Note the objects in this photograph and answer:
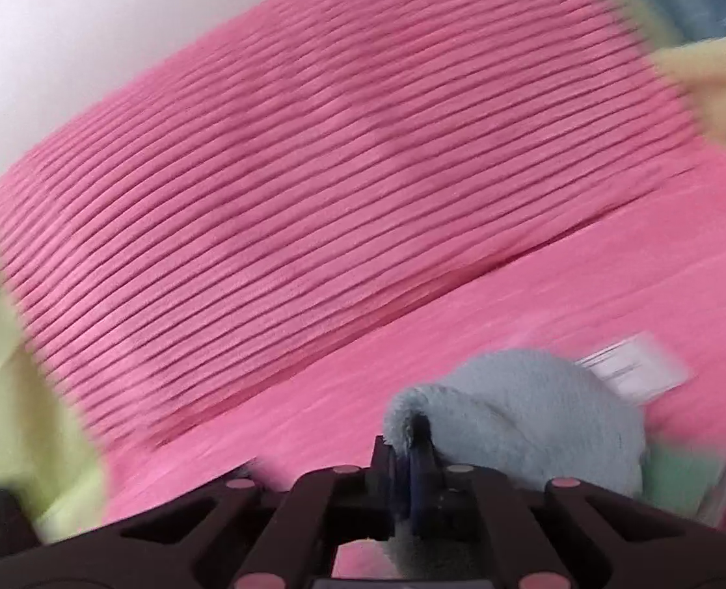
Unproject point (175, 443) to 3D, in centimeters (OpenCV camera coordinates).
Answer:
(-22.8, 17.2, 54.1)

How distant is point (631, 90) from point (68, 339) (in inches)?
30.14

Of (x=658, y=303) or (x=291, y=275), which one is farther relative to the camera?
(x=291, y=275)

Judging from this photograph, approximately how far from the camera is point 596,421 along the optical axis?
5.44 inches

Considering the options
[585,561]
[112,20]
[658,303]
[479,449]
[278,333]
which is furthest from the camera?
[112,20]

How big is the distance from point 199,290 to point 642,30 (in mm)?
675

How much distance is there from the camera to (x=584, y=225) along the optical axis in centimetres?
50.3

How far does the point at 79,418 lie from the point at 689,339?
0.668m

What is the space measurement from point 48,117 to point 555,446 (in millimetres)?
861

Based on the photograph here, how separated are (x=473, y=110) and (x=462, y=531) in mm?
505

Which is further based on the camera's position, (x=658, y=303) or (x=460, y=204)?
(x=460, y=204)

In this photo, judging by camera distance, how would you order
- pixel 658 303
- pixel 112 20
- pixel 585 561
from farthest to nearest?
pixel 112 20 → pixel 658 303 → pixel 585 561

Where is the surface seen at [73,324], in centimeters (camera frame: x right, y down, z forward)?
(-36.2, 2.9, 53.7)

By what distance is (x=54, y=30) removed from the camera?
63.2 cm

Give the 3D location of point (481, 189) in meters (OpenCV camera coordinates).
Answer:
(0.125, -0.115, 0.513)

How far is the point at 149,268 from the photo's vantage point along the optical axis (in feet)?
1.726

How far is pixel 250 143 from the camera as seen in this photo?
0.519m

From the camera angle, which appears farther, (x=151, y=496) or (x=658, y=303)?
(x=151, y=496)

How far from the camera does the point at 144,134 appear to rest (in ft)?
1.713

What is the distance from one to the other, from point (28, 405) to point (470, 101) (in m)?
0.721

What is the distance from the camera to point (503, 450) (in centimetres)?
12.1

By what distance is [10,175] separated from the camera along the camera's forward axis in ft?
1.776

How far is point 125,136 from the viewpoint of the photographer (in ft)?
1.718
